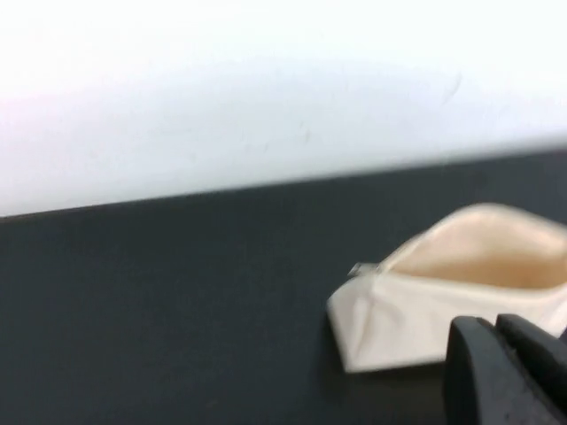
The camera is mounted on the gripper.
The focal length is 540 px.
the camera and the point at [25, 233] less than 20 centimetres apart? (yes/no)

no

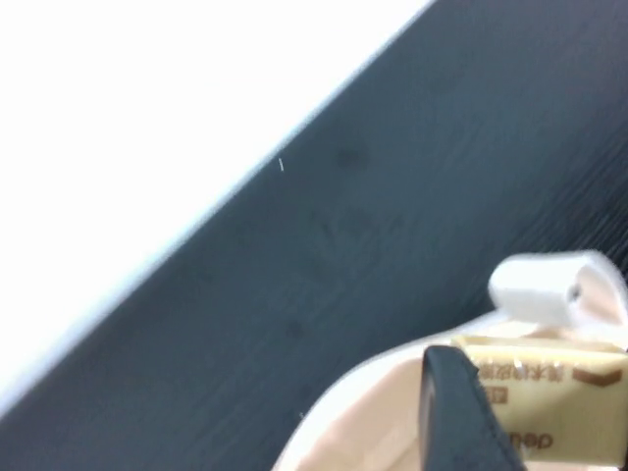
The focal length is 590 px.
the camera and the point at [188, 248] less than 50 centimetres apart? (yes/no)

yes

